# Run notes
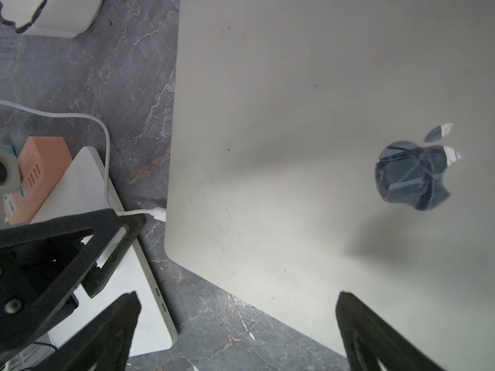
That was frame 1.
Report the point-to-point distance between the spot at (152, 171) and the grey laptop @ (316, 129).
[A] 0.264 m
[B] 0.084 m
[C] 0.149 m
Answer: C
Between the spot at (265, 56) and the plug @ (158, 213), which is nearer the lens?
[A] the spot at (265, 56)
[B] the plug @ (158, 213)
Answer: A
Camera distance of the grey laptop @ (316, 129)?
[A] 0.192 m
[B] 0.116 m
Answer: B
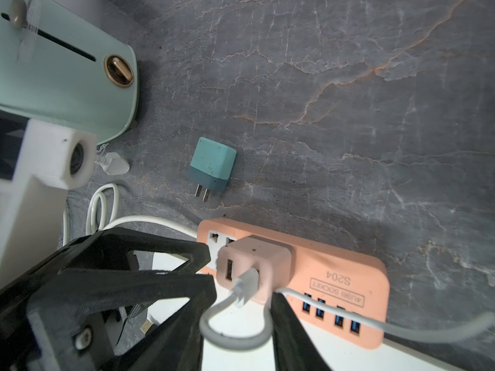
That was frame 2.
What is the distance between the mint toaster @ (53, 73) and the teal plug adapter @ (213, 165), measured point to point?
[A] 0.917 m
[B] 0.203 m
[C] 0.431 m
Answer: B
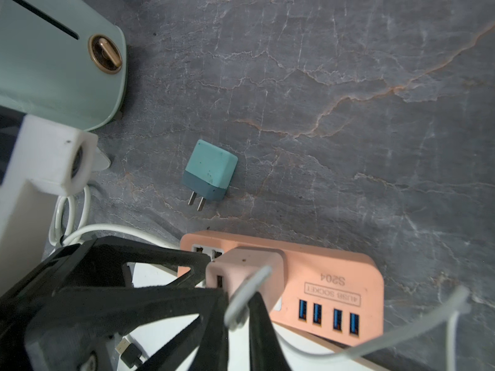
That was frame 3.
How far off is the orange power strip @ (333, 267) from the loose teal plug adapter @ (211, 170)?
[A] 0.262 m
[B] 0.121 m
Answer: B
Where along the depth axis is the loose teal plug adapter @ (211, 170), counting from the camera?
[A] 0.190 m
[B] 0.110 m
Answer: A
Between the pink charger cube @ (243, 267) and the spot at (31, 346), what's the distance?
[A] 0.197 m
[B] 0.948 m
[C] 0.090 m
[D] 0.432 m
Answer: C
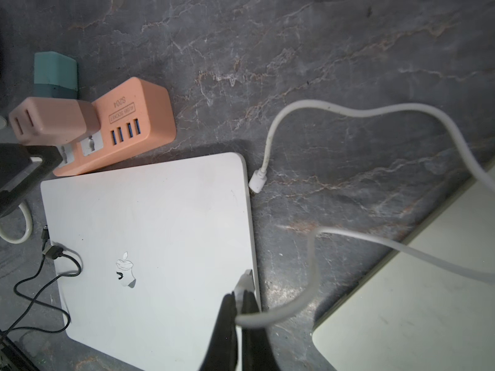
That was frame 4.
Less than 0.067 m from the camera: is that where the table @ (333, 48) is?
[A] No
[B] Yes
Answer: A
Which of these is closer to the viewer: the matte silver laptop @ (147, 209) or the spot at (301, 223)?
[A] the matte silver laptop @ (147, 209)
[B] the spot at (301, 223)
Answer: B
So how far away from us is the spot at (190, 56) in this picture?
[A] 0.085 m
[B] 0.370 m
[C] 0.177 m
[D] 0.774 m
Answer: C
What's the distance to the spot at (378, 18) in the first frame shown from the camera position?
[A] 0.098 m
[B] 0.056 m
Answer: A
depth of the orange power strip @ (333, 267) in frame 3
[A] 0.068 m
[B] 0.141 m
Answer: B
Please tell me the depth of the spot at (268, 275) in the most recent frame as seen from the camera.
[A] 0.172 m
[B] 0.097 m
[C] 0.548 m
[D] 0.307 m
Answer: A
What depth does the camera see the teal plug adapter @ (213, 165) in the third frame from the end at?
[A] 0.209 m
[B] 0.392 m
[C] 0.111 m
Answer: A
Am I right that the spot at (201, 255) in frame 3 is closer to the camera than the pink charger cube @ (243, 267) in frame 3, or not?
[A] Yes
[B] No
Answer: B
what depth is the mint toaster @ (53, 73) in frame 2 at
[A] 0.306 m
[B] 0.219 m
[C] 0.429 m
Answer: B
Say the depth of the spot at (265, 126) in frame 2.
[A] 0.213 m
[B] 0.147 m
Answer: A
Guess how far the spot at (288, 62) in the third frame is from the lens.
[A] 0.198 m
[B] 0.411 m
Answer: A
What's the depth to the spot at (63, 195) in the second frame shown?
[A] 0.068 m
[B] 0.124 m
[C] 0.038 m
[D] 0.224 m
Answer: B
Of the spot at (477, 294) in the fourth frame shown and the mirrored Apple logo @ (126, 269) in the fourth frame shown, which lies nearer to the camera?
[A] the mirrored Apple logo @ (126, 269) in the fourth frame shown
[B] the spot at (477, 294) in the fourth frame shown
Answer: B
